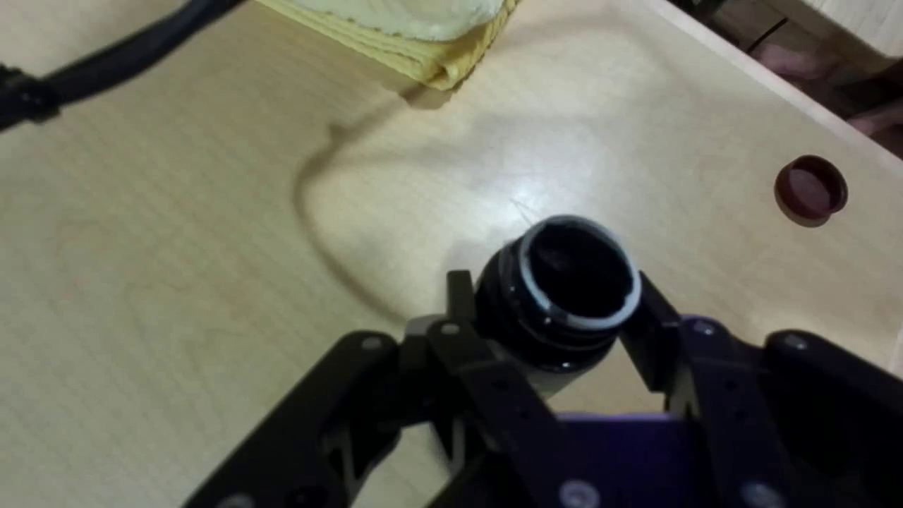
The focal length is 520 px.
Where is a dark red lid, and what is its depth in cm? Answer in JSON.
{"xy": [810, 184], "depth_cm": 33.3}
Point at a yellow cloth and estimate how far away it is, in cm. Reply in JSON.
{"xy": [437, 62], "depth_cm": 28.9}
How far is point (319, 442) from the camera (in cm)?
8.8
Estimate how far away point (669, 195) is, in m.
0.315
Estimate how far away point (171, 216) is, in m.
0.263
